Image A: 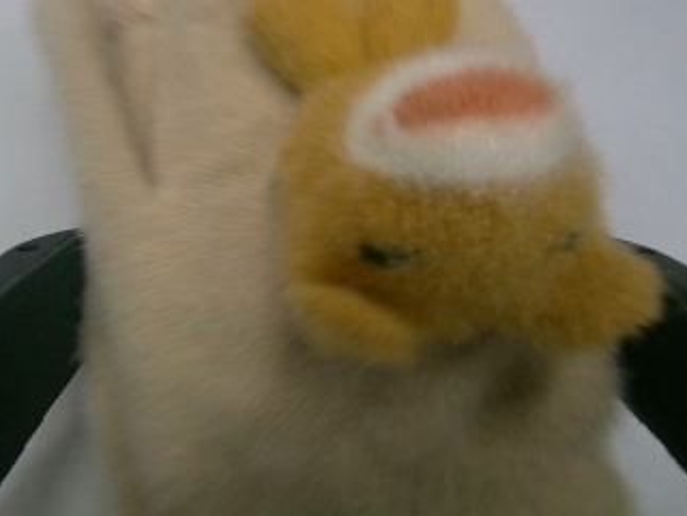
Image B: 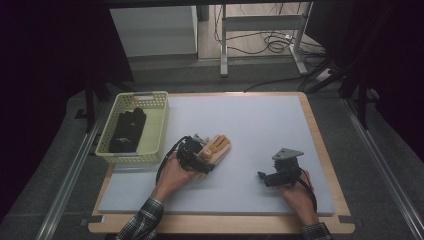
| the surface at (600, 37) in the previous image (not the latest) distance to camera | 5.8 in |
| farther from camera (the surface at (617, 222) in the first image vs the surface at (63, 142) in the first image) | the surface at (617, 222) in the first image |
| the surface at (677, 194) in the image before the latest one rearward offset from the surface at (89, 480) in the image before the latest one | 2.3 in |
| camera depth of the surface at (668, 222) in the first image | 5.3 in |
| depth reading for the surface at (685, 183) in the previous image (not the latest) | 5.5 in |
